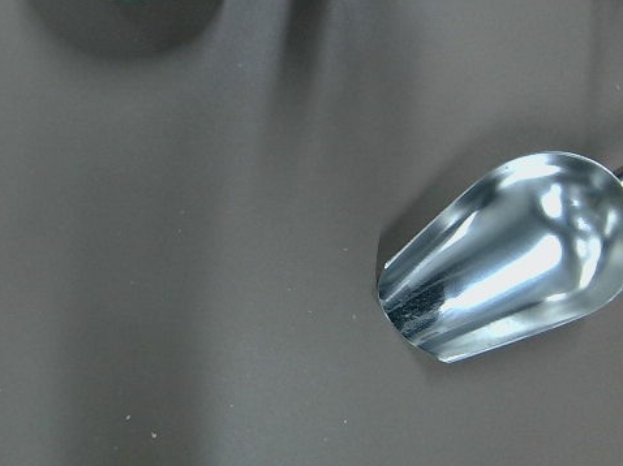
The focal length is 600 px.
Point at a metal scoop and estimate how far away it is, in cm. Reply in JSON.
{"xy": [540, 244], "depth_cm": 35.9}
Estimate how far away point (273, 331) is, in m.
0.38
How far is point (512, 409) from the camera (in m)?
0.37
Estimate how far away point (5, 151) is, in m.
0.39
